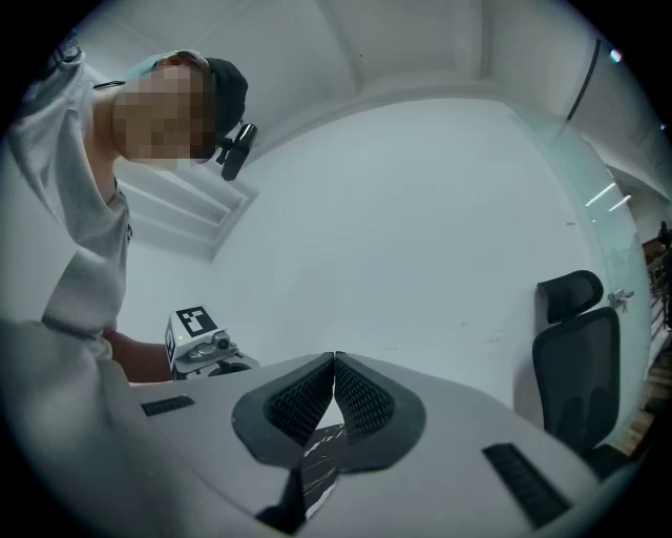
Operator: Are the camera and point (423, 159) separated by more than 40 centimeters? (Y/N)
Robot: Y
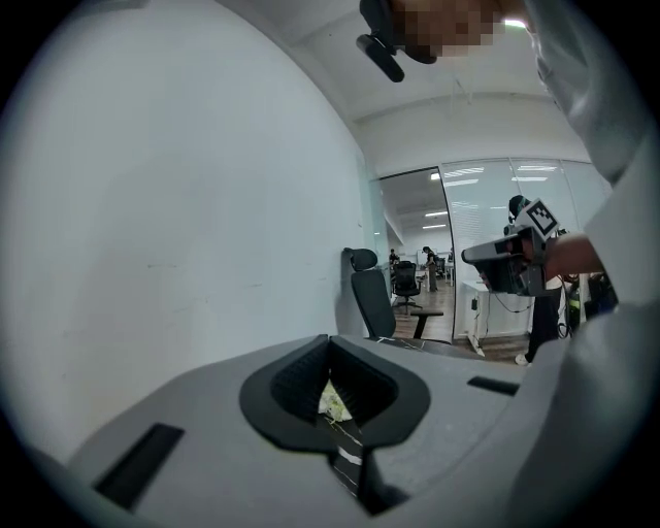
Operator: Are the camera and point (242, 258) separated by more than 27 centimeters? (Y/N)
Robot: Y
